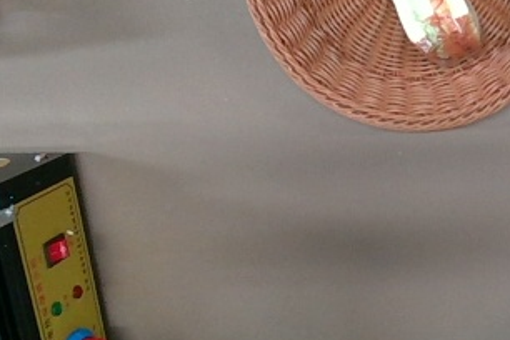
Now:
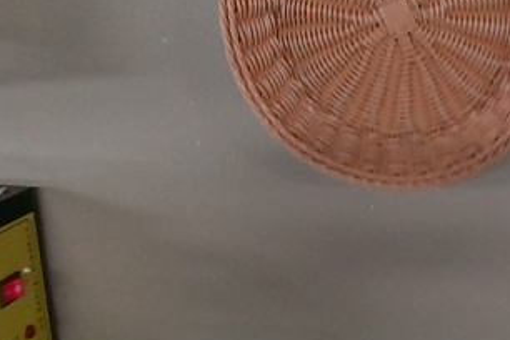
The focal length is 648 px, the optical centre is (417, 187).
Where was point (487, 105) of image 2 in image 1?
[509, 41]
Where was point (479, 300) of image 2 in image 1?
out of view
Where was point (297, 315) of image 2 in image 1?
[332, 265]
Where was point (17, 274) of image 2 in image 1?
[61, 235]
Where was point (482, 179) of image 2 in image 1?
[507, 117]
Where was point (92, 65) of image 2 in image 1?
[119, 28]
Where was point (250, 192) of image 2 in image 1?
[279, 145]
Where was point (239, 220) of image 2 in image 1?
[270, 174]
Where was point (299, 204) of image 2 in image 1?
[327, 154]
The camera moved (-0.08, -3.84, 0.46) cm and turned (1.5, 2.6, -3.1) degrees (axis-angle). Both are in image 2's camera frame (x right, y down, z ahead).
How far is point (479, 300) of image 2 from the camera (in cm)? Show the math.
Match in image 1: out of view, so can't triangulate
Depth by eye ≈ 64.9 cm
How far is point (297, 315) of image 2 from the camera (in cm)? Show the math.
Match in image 1: (332, 265)
Lens distortion: small
Corrected for the turn = (332, 265) rotated by (-1.5, -2.6, 3.1) degrees = (297, 277)
Disparity in y = 277 − 315 = -38 px
Pixels from centre = 277 − 187 = 90 px
Depth = (focal length × move down − pixels from centre × move ahead) / disparity = (648 × (-3.84) − 90 × 0.46) / (-38) = (-2488.32 − 41.4) / (-38) = -2529.72 / (-38) = 66.6 cm
